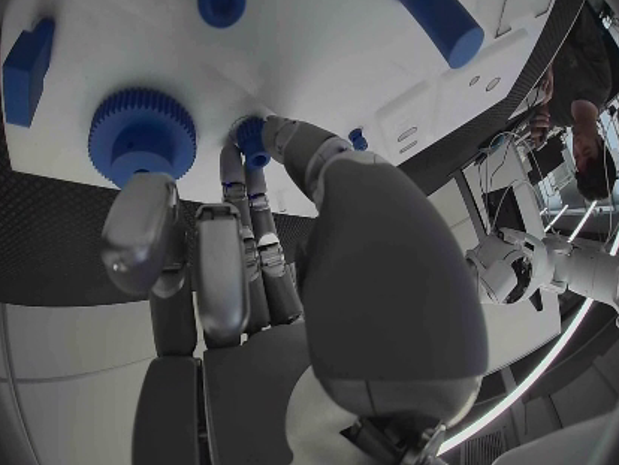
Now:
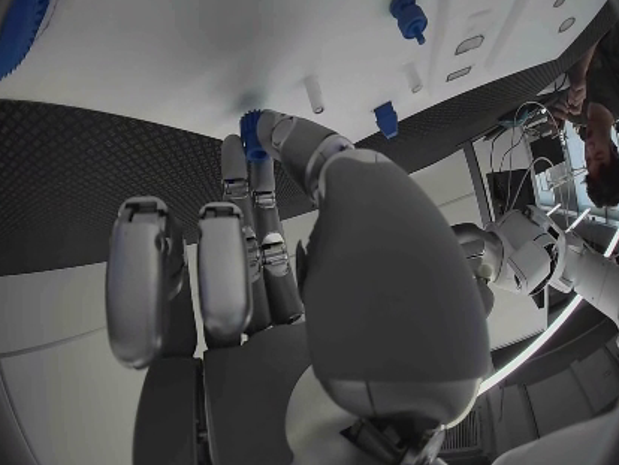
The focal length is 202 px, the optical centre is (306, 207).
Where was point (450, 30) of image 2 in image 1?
[391, 131]
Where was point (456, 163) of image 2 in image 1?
[450, 192]
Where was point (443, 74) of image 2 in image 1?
[398, 149]
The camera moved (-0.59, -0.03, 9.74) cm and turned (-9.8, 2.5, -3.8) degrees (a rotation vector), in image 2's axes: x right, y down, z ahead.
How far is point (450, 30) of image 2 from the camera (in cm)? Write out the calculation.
Match in image 1: (391, 131)
Lens distortion: too large to triangulate
Depth by eye: about 9.1 cm
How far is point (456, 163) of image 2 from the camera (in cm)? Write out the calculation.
Match in image 1: (450, 192)
Lens distortion: too large to triangulate
Depth by eye: about 110.2 cm
